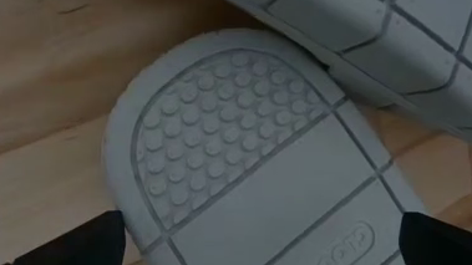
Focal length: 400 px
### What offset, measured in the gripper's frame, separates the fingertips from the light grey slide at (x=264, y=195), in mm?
1 right, 7 up and 11 forward

